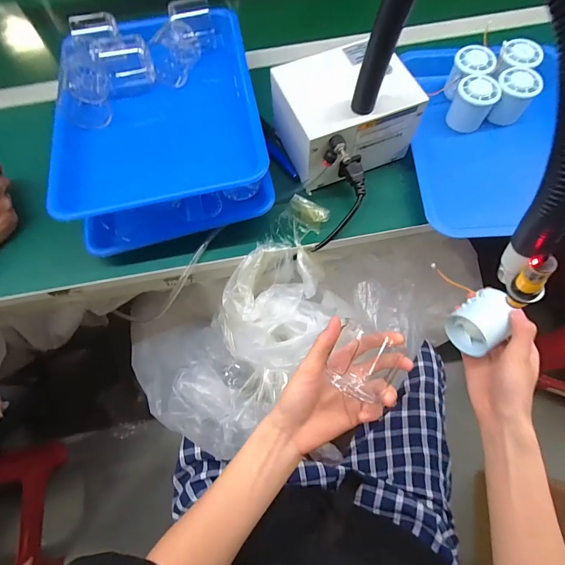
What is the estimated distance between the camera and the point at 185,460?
533mm

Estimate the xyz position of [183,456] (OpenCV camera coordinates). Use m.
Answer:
(-0.149, 0.264, 0.535)

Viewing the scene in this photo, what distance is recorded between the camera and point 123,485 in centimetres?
104.2

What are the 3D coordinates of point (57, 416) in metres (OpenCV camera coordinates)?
(-0.698, 0.414, 1.095)

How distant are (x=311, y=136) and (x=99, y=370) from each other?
1055mm

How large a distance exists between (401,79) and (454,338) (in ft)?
1.042

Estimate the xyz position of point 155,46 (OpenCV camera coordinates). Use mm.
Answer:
(-170, -316, 474)

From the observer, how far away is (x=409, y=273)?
0.613 meters

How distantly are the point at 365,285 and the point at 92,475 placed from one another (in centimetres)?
98.9

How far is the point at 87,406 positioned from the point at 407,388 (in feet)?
3.251

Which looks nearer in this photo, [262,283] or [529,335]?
[529,335]

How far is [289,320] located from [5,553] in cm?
116.1

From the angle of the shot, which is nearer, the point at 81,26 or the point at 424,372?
the point at 81,26

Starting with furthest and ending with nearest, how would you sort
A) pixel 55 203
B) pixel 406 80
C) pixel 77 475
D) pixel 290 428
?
pixel 77 475 > pixel 406 80 > pixel 55 203 > pixel 290 428

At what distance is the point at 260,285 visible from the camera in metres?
0.503

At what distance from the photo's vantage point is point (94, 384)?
44.15 inches

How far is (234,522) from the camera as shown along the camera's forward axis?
1.027ft

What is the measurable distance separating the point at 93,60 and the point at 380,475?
2.325 ft

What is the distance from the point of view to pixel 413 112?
1.425 ft

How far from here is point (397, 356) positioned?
1.011 feet

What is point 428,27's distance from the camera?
617 mm

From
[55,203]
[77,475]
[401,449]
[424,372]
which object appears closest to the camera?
[55,203]

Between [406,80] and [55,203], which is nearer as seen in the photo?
[55,203]
